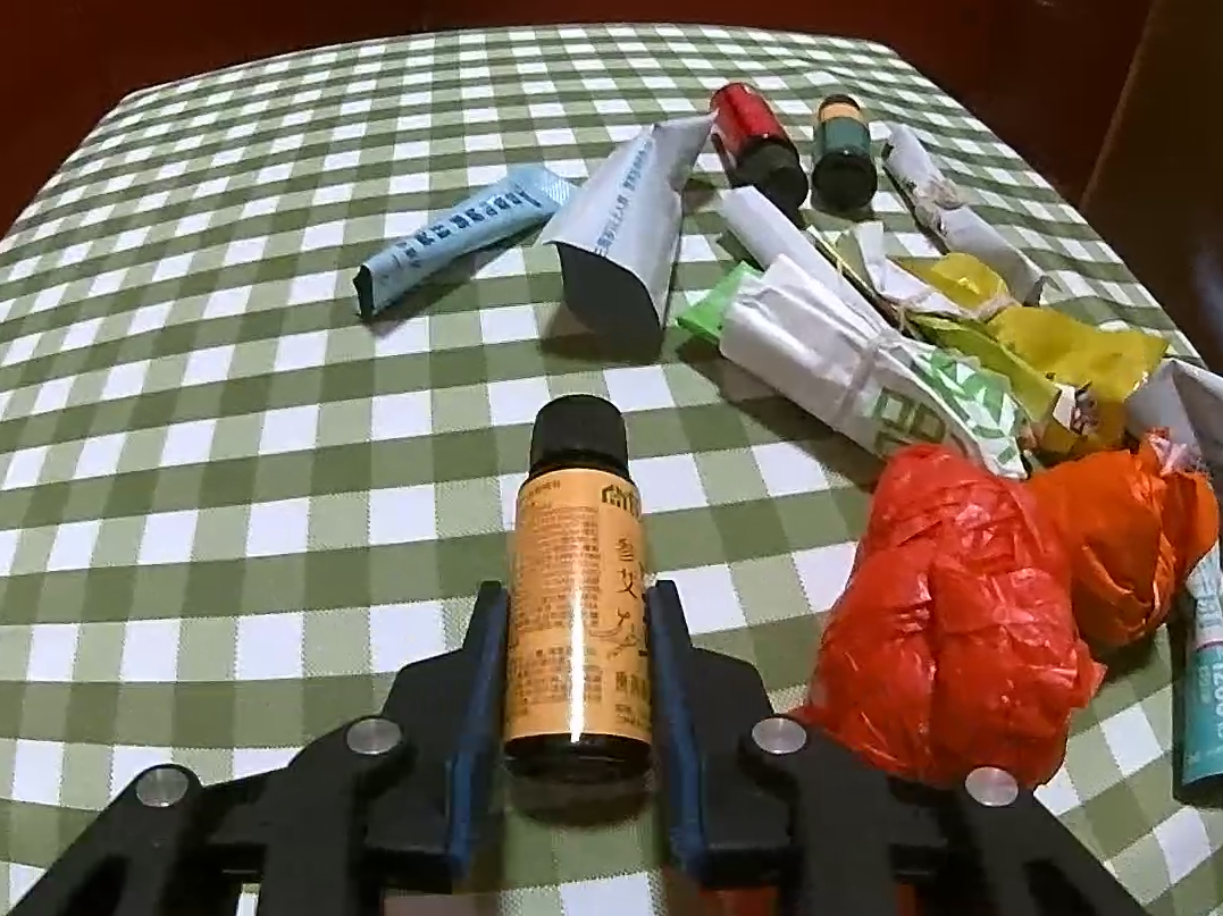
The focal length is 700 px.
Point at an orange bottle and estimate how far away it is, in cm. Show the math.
Pixel: (575, 608)
Opposite edges: (509, 604), (646, 604)
Span in pixels = 646 - 509 = 137 px
Real span ≈ 2.2 cm
Depth = focal length · real span / span in pixels = 700 · 2.2 / 137 = 11.2 cm
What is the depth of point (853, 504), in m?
0.148
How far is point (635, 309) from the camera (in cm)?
16.9
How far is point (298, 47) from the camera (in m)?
1.351
